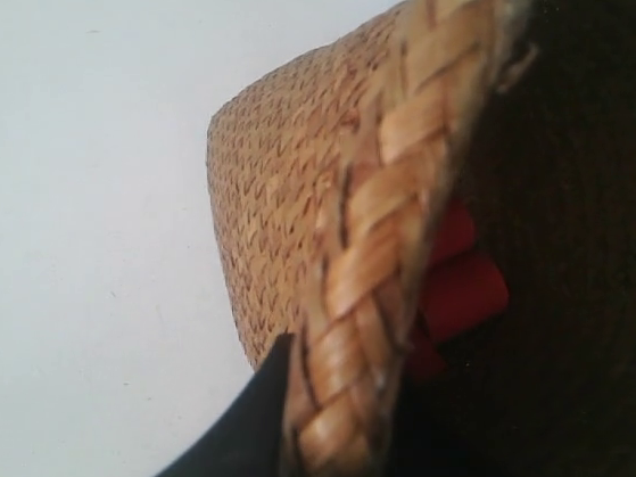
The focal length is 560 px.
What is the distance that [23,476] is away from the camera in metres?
0.326

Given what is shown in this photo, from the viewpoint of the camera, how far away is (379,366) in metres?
0.071

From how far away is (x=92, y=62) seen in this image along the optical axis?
1.443 feet

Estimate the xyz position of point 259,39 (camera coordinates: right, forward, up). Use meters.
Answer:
(-0.049, 0.473, 0.169)

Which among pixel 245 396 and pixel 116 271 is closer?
pixel 245 396

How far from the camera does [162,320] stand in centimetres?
37.2

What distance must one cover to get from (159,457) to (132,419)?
28 millimetres

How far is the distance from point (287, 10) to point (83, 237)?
261mm

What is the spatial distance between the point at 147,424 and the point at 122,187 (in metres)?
0.165

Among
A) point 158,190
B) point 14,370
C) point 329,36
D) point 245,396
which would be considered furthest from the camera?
point 329,36

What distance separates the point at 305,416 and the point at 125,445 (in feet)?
1.004

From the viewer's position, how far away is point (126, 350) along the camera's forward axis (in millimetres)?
362

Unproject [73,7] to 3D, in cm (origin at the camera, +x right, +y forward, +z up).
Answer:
(-19.9, 45.7, 18.8)

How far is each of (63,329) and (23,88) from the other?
0.191 m

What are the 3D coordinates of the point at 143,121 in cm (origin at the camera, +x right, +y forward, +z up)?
(-13.3, 42.7, 9.0)

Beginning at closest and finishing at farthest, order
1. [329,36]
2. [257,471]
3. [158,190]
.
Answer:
[257,471] < [158,190] < [329,36]

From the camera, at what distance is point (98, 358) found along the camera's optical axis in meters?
0.358

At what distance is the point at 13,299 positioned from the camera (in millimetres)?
363

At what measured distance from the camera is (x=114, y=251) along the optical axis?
38.6 cm

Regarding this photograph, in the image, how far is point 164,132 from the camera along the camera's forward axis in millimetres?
426

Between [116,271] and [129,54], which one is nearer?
[116,271]

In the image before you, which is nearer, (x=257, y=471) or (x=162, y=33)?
(x=257, y=471)

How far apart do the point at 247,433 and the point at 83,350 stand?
0.314 meters
